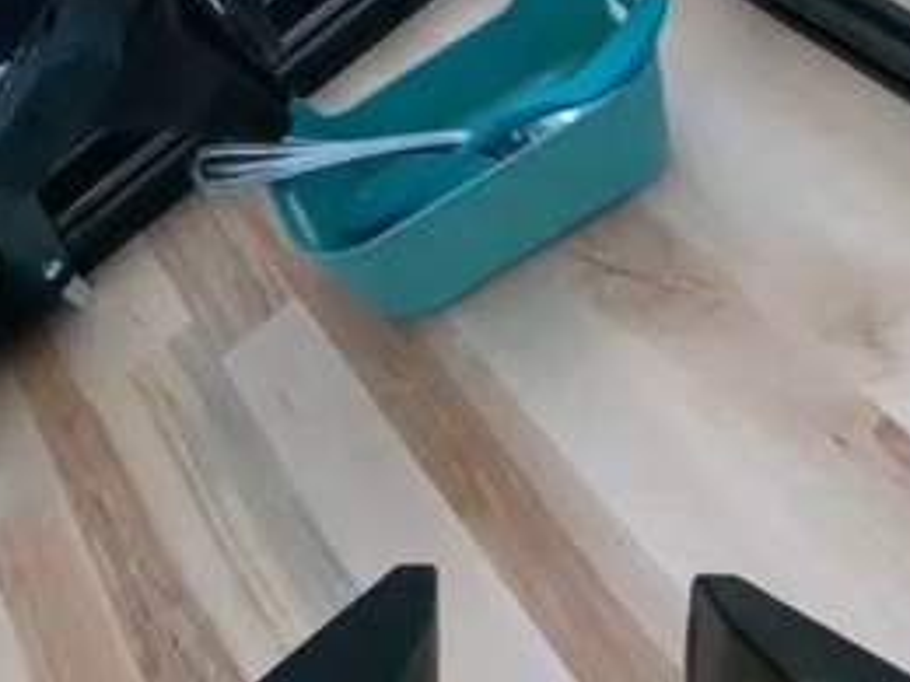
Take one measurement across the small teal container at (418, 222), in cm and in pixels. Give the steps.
Physical size ≈ 16.6 cm
Edge pixels: (309, 257), (665, 9)
Apparent size = √((665 - 309)² + (257 - 9)²) = 434 px
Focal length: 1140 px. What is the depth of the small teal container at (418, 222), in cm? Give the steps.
Distance from the camera = focal length · physical size / apparent size = 1140 · 16.6 / 434 = 43.6 cm
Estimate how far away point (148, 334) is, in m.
0.520
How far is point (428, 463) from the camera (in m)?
0.426
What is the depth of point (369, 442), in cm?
44.1
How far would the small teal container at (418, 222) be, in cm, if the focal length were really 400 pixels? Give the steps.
Distance from the camera = focal length · physical size / apparent size = 400 · 16.6 / 434 = 15.3 cm
